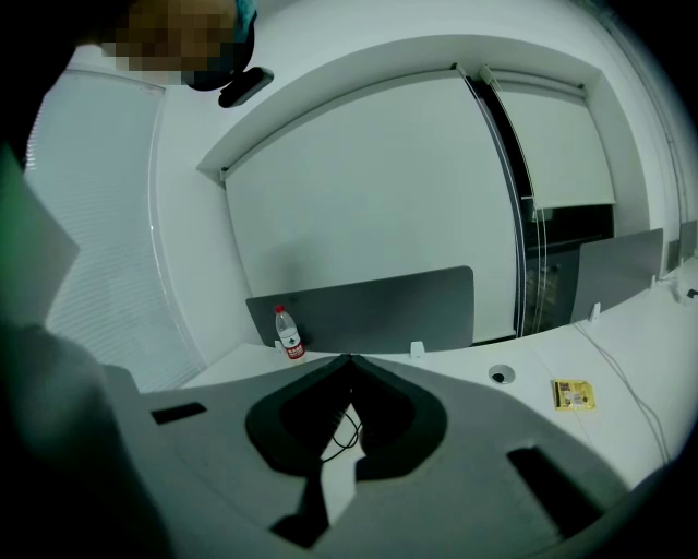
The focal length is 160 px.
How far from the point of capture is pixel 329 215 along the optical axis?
0.606 meters

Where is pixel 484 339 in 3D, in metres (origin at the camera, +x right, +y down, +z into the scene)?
(0.540, 0.254, 0.531)

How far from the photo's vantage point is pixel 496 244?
448mm

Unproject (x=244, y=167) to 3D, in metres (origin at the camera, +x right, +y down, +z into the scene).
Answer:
(-0.554, -0.566, 0.677)

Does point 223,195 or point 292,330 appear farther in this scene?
point 223,195

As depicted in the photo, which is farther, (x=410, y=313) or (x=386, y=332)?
(x=386, y=332)

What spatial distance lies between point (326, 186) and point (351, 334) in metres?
0.542

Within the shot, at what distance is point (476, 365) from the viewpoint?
1.090ft

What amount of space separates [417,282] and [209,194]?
111.2cm

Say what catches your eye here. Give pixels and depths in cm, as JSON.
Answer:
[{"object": "grey divider", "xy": [371, 306], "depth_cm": 44.2}]

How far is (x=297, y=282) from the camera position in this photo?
0.732m

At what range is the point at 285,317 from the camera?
0.504 m

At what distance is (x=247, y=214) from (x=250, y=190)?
0.405ft

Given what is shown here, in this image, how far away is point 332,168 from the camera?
55.6cm

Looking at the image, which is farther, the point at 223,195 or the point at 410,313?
the point at 223,195

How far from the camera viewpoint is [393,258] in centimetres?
57.4

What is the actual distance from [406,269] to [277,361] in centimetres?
59.8

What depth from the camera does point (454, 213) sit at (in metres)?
0.473
